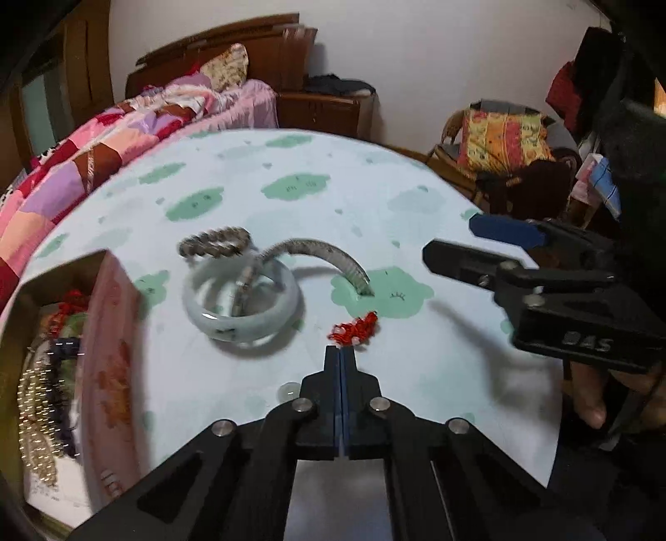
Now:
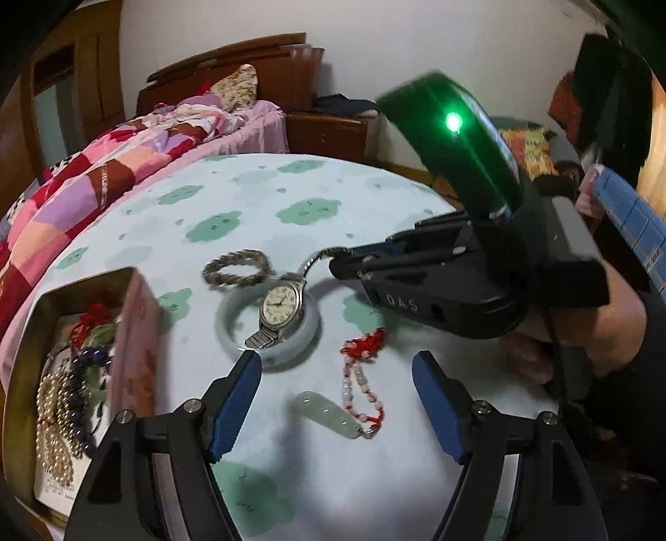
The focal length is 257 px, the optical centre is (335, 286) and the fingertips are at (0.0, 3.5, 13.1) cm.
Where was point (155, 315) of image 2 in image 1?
[131, 300]
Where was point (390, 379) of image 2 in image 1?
[385, 370]
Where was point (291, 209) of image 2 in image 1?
[277, 184]
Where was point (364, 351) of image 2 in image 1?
[354, 337]
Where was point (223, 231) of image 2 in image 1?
[204, 208]
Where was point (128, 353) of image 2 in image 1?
[100, 343]
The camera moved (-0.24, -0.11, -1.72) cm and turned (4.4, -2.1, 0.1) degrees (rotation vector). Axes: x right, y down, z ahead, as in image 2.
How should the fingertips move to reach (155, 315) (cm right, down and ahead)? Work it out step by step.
Same point in image 1: (131, 300)
Lens distortion: too large to triangulate
Estimated depth ≈ 16.4 cm
Right of the camera ≈ -14.1 cm
Down from the camera ≈ 2.3 cm
From the fingertips = (right, down, depth) - fingertips = (-14.1, 2.3, 16.4) - (0.0, 3.5, 13.1) = (-14.1, -1.2, 3.3) cm
Between the fingers? no
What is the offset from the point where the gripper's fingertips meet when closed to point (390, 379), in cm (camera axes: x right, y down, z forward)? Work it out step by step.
Same point in image 1: (385, 370)
Lens distortion: too large to triangulate
Estimated depth ≈ 15.1 cm
Right of the camera ≈ 3.5 cm
Down from the camera ≈ 5.8 cm
From the fingertips = (right, down, depth) - fingertips = (3.5, 5.8, 15.1) - (0.0, 3.5, 13.1) = (3.5, 2.3, 2.0) cm
Between the fingers? no
